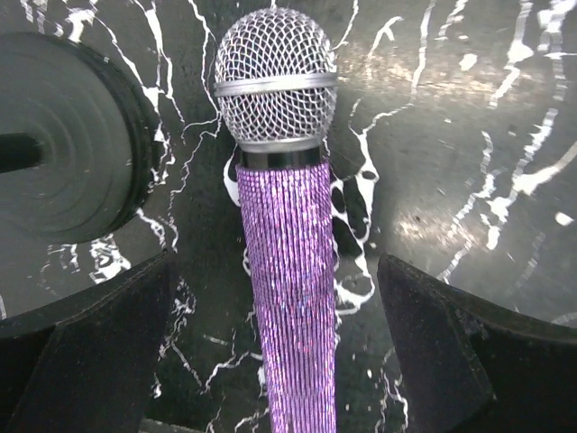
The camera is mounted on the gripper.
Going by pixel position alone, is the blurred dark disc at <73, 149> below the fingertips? No.
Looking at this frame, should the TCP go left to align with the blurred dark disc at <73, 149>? Yes
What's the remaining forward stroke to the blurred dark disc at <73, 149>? 0.057 m in the pointing direction.
